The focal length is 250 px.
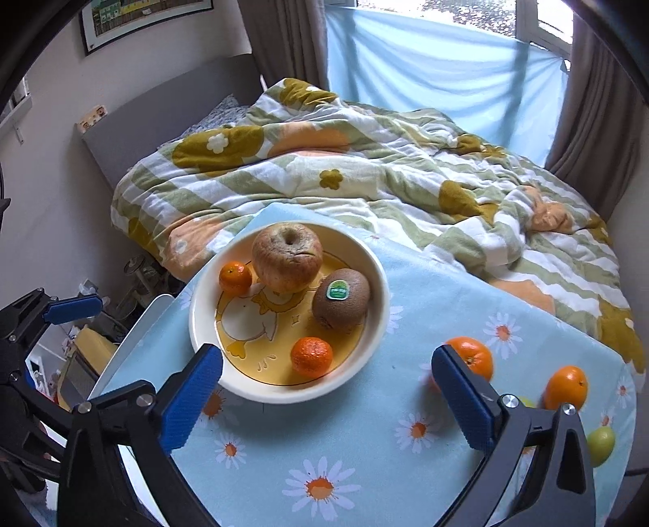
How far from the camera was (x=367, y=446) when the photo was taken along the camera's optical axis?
17.7 cm

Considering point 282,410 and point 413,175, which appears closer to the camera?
point 282,410

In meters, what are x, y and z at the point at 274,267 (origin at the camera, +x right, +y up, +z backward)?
(-0.044, 0.008, -0.217)

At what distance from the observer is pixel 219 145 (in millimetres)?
710

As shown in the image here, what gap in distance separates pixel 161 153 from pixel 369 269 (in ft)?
2.872

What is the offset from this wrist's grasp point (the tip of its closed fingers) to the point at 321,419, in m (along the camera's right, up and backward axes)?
(-0.004, -0.090, -0.066)

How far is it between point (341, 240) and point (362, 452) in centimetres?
21.5

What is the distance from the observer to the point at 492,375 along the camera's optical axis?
0.166m

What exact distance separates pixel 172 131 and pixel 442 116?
1285mm

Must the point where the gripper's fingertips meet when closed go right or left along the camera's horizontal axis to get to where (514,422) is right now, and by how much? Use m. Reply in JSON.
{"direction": "right", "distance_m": 0.058}

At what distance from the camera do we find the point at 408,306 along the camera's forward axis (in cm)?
25.1

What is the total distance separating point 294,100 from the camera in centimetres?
80.6

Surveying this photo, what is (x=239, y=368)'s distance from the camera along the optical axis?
0.220 metres

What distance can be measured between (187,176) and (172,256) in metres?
0.295

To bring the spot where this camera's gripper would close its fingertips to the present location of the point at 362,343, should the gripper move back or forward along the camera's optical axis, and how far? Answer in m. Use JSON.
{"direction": "forward", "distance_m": 0.087}

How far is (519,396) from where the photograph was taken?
175 millimetres

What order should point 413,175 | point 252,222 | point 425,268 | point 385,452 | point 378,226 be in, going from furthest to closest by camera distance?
point 413,175 → point 378,226 → point 252,222 → point 425,268 → point 385,452

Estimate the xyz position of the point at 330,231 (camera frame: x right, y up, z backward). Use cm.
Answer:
(0.7, 5.1, -27.6)

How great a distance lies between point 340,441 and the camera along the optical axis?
182mm

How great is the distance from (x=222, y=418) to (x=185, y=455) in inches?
2.55

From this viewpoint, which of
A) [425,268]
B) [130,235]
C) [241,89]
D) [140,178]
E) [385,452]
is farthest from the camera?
[241,89]

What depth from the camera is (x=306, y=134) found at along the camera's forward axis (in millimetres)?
708

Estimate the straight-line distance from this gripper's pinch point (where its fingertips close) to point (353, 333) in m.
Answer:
0.107

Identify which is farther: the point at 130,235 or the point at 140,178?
the point at 130,235

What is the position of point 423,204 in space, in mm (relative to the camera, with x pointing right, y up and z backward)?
(259, 191, -599)

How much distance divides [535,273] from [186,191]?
102.0 centimetres

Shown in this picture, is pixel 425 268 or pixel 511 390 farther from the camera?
pixel 425 268
